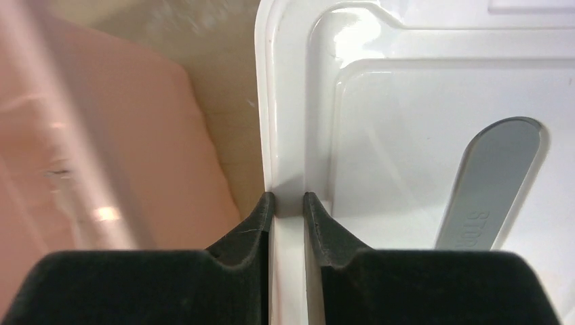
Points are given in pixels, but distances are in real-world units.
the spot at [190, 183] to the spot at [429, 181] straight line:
15.0cm
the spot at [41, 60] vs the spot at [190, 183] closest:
the spot at [41, 60]
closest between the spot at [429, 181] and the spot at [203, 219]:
the spot at [429, 181]
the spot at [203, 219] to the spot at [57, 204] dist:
16.3cm
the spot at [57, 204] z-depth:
26.2cm
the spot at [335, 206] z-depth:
17.4cm
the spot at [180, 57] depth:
24.1cm
